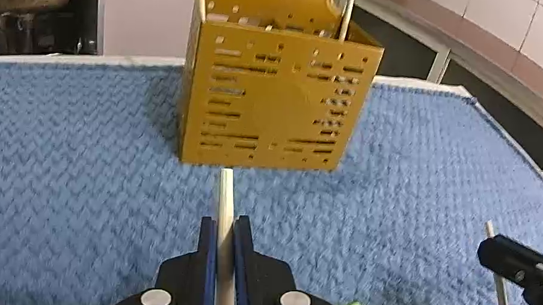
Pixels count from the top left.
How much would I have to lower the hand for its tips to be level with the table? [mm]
112 mm

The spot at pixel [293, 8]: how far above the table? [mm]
126 mm

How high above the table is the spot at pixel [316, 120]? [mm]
53 mm

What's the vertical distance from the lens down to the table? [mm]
217 mm

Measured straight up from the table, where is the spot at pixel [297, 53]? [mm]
113 mm

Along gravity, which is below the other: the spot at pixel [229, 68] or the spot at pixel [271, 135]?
the spot at pixel [271, 135]

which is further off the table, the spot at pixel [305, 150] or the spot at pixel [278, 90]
the spot at pixel [278, 90]

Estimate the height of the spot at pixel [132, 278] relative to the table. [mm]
0 mm

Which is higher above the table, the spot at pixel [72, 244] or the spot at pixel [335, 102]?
the spot at pixel [335, 102]

